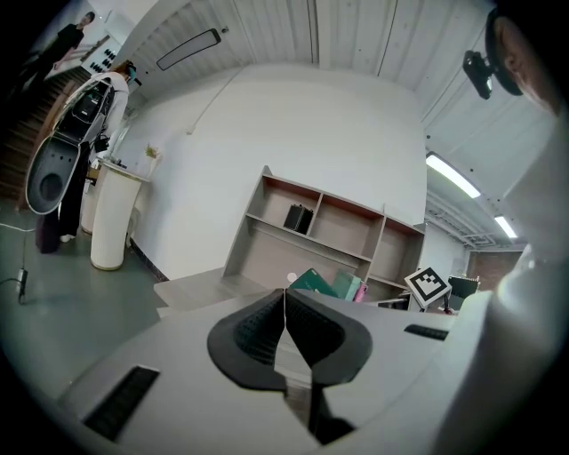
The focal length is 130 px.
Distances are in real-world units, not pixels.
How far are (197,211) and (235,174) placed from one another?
0.374m

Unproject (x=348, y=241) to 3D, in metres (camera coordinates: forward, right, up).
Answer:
(0.665, 0.340, -0.083)

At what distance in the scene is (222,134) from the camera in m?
0.905

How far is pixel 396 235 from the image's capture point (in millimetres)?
611

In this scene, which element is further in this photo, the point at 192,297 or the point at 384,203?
the point at 384,203

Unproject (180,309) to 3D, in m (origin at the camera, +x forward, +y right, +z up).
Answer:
(0.295, -0.300, -0.245)

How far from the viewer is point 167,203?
0.924 m

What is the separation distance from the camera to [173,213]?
35.29 inches

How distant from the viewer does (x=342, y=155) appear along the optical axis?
72.9cm

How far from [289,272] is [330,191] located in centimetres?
49.9

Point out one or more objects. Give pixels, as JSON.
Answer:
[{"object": "pack", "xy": [313, 283]}]

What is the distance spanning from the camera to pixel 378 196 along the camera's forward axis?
0.668 m

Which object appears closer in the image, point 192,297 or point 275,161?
point 192,297

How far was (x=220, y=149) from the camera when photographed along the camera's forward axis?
886 mm

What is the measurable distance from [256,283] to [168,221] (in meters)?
0.891

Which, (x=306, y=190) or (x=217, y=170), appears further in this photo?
(x=217, y=170)

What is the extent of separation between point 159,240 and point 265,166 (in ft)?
3.567

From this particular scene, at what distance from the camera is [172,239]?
87.3cm
